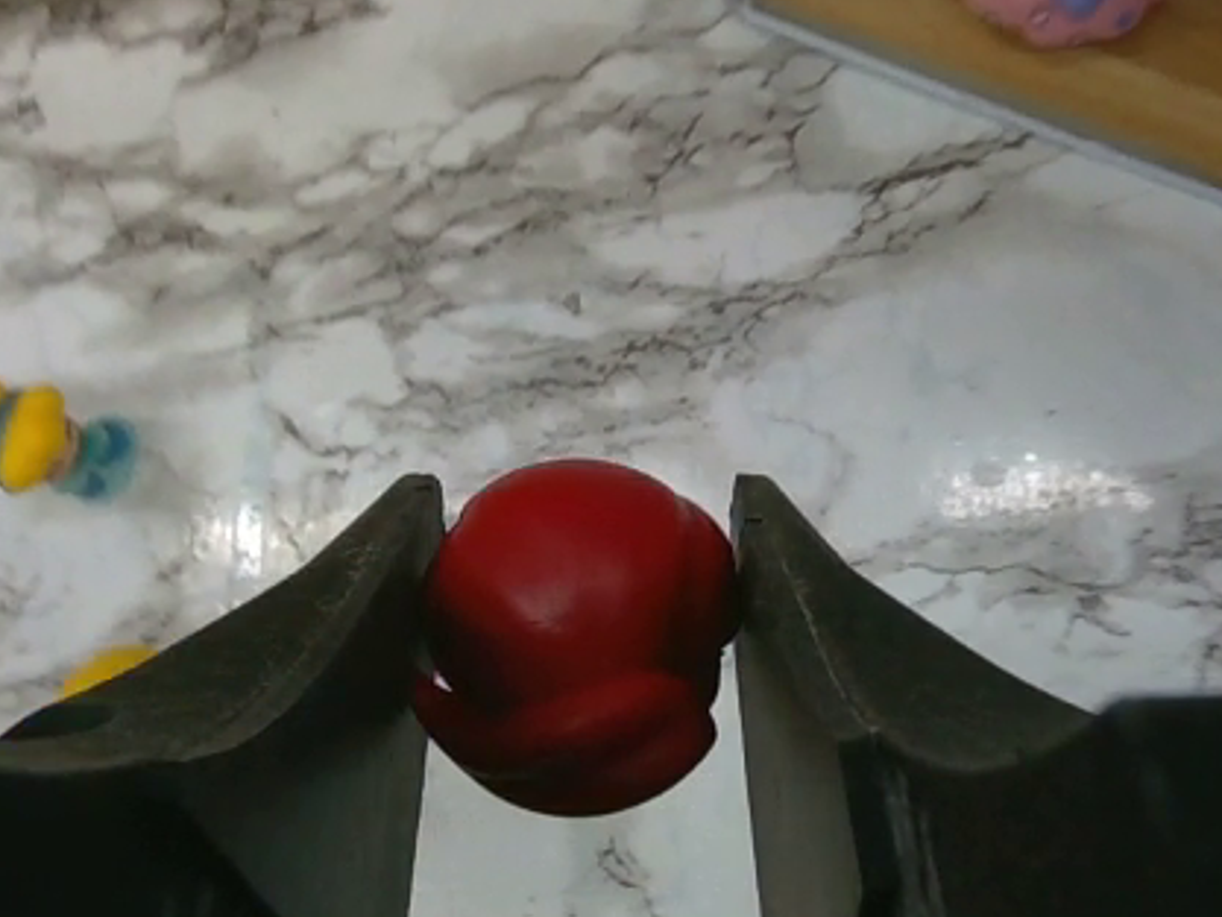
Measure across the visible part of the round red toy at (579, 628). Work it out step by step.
Actual size: about 3.7 cm
Endpoints: (560, 816), (597, 461)
Size in the image = sqrt((597 - 560)^2 + (816 - 461)^2) = 357 px
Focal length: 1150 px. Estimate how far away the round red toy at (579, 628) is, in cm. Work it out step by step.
Depth = focal length * actual size / size in the image = 1150 * 3.7 / 357 = 11.9 cm
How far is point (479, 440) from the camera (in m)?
0.328
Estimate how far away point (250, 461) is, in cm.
33.9
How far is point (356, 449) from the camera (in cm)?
33.4
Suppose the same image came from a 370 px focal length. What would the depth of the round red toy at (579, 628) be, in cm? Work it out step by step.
Depth = focal length * actual size / size in the image = 370 * 3.7 / 357 = 3.8 cm
